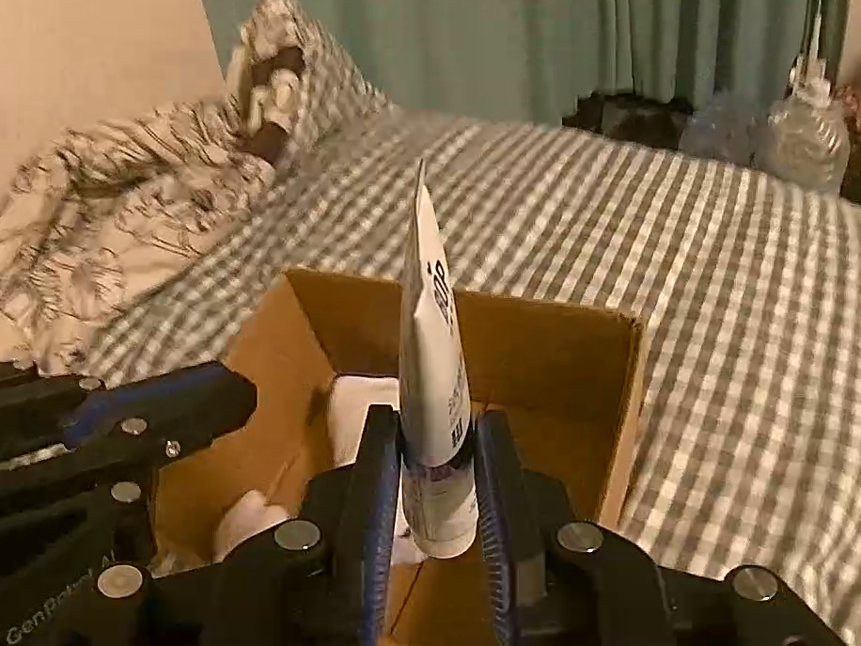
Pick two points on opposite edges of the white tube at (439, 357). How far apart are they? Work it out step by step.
Actual span ≈ 1.2 cm
Opposite edges: (400, 361), (464, 356)
Span in pixels = sqrt((464 - 400)^2 + (361 - 356)^2) = 64 px
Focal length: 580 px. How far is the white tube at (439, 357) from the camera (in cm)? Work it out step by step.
Distance from the camera = focal length * actual span / span in pixels = 580 * 1.2 / 64 = 10.9 cm
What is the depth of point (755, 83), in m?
1.82
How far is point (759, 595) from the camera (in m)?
0.06
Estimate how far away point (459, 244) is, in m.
0.50
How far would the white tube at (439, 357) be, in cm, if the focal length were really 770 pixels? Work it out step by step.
Distance from the camera = focal length * actual span / span in pixels = 770 * 1.2 / 64 = 14.4 cm
